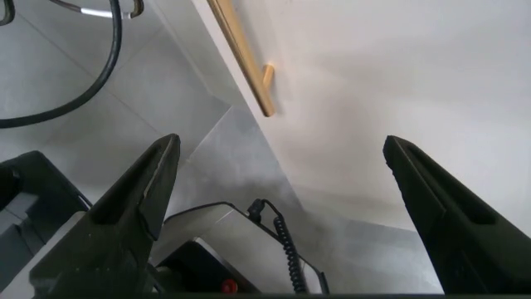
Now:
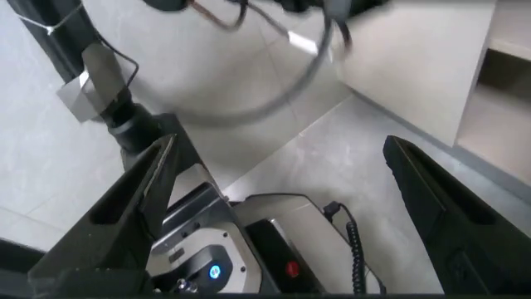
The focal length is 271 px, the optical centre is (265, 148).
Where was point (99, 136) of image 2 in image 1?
out of view
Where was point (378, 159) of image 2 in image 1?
[269, 172]
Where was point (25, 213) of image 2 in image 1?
out of view
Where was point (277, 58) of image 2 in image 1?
[126, 93]
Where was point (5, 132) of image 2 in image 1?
out of view
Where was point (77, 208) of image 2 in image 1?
out of view
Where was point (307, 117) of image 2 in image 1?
[191, 141]
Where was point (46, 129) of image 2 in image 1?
out of view
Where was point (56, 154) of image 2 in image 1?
out of view
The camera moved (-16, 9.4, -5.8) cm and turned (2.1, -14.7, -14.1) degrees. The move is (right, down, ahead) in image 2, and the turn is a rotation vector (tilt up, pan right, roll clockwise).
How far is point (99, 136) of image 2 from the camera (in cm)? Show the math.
Same point in image 1: out of view, so can't triangulate
Estimated depth ≈ 65.4 cm
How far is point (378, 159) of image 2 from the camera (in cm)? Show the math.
Same point in image 1: (269, 172)
Lens distortion: small
Corrected for the turn = (269, 172) rotated by (-2.1, 14.7, 14.1) degrees = (332, 192)
Disparity in x = 332 − 378 = -46 px
Pixels from centre = 332 − 265 = 67 px
Depth = (focal length × move right − pixels from centre × move ahead) ÷ disparity = (271 × (-16) − 67 × (-5.8)) ÷ (-46) = (-4336 − (-388.6)) ÷ (-46) = -3947.4 ÷ (-46) = 85.8 cm
